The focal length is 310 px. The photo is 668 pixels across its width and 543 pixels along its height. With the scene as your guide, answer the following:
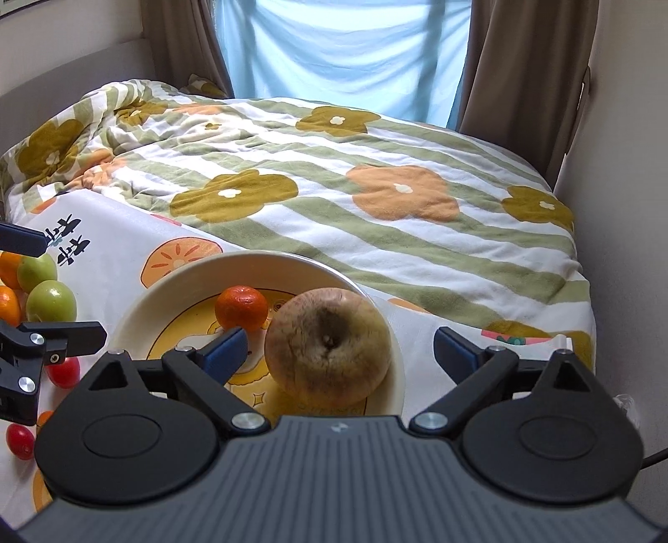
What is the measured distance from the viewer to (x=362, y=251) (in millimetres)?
569

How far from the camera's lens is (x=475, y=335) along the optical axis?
23.5 centimetres

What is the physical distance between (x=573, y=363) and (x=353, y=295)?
0.397 feet

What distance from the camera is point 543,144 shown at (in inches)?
40.07

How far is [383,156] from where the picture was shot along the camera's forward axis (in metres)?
0.85

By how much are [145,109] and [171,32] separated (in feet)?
2.06

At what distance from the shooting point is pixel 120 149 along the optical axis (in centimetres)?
88.2

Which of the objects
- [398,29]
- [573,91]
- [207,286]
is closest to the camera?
[207,286]

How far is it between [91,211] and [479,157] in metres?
1.01

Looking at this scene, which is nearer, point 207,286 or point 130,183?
point 207,286

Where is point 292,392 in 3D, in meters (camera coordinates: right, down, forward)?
(-0.024, 0.072, 0.152)

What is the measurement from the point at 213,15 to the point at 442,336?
6.014 ft

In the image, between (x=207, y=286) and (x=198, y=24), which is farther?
(x=198, y=24)

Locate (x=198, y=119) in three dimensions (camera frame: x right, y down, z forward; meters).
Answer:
(-0.509, -0.503, 0.984)

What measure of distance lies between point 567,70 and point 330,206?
1.08 m

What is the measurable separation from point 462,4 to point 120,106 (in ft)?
4.84

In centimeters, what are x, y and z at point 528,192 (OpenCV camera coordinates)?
(55.4, -18.6, 76.9)

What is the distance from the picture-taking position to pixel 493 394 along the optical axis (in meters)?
0.07

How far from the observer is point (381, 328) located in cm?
16.6

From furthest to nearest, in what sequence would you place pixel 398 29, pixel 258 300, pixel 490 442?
pixel 398 29 > pixel 258 300 > pixel 490 442

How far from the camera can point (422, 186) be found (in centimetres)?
74.1

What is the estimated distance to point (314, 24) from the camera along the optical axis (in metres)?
1.16

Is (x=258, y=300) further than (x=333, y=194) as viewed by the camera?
No
